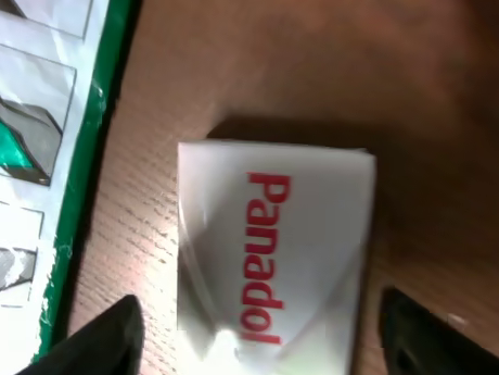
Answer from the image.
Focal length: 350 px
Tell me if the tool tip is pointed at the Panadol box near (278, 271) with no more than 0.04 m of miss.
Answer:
yep
